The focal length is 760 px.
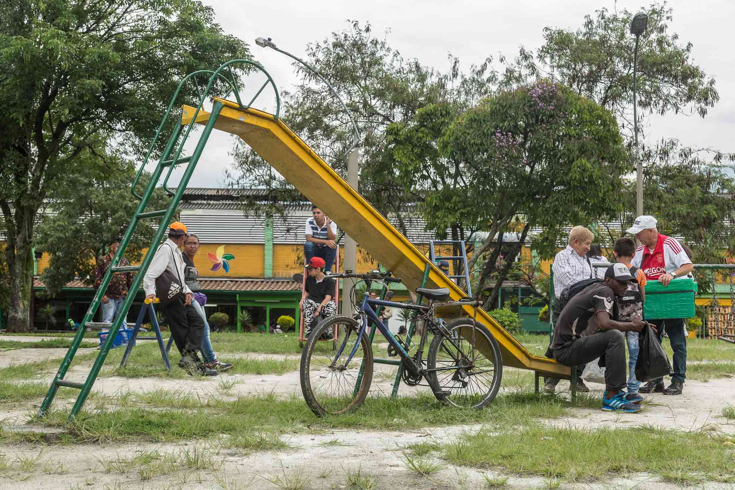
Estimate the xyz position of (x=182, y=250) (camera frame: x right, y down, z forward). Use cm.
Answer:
(-212, 6, 866)

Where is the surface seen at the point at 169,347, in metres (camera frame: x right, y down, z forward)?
(-2.41, 1.25, 9.20)

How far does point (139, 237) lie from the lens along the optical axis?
2934 cm

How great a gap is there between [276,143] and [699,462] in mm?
3640

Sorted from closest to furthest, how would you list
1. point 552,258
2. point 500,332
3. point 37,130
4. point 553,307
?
point 500,332, point 553,307, point 37,130, point 552,258

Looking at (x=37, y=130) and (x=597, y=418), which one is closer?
(x=597, y=418)

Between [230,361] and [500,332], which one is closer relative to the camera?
[500,332]

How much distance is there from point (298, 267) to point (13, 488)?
31.8m

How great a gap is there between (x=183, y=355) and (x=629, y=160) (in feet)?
68.3

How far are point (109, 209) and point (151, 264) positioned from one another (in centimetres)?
2378

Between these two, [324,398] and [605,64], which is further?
[605,64]

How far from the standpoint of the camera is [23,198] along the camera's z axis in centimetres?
2052

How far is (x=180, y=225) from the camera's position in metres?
8.29

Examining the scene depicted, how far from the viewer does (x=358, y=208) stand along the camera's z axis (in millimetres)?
6109

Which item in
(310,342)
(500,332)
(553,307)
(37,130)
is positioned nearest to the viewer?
(310,342)

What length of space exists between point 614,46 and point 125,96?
16.9m

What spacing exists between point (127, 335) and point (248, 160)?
15529 mm

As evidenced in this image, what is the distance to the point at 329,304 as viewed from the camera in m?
11.0

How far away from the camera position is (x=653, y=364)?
6348 mm

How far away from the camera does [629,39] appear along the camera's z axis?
26609mm

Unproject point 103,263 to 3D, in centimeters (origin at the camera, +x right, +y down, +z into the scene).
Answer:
(-446, 32, 1276)

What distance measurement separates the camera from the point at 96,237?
99.8 ft

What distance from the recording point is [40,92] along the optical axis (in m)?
18.6
